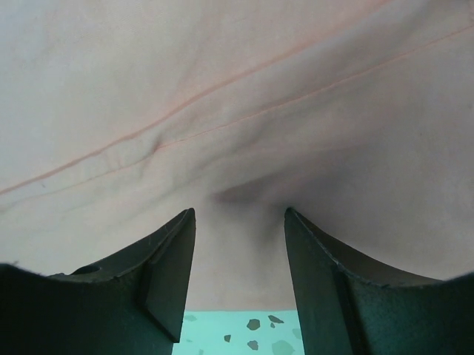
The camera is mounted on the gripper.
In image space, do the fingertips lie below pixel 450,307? No.
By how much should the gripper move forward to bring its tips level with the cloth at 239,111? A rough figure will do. The cloth at 239,111: 3 centimeters.
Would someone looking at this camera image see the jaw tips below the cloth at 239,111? Yes.
